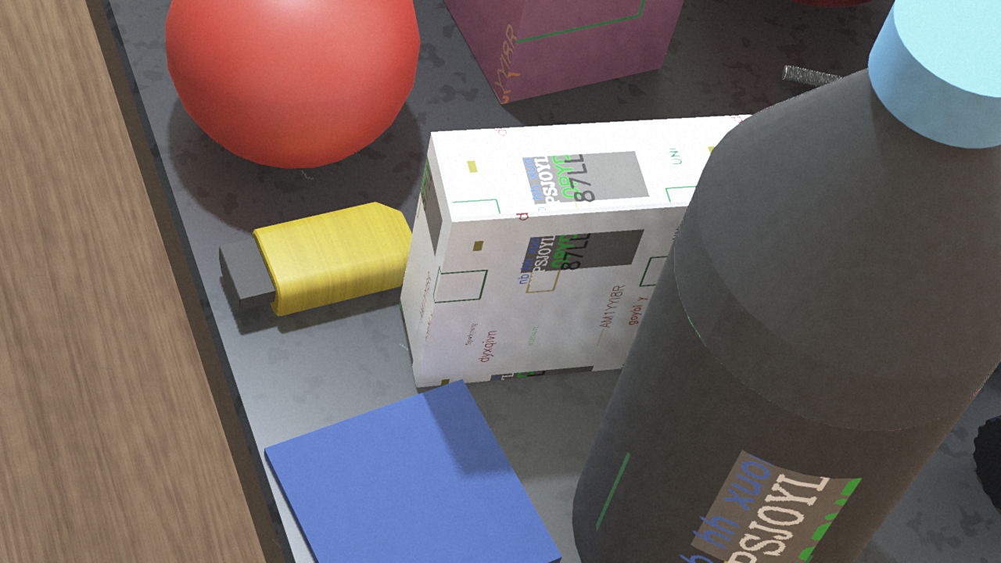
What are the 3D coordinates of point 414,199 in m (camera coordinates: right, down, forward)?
(-0.025, -0.024, 0.476)

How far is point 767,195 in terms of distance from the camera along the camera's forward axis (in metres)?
0.307

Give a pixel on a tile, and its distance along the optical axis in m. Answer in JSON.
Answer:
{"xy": [410, 487], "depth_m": 0.417}

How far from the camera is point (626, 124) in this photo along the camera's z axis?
1.330ft

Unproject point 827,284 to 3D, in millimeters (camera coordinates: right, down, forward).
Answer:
(60, 1, 300)

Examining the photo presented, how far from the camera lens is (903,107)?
0.281 m

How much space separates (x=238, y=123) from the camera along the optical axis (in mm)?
439

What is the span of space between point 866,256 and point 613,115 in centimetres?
21.9

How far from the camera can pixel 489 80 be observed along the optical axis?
506 millimetres

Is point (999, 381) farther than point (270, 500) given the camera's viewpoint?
Yes

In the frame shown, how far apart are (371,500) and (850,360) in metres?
0.152

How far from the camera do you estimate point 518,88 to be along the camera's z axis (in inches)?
19.66

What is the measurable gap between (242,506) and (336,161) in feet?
2.537

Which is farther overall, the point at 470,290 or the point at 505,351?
the point at 505,351

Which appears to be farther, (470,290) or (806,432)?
(470,290)

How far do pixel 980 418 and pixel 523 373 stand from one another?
0.130m

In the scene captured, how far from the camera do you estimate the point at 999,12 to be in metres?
0.284

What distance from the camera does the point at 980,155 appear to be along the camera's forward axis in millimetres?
288

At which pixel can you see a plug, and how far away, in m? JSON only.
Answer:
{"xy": [318, 259], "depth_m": 0.440}
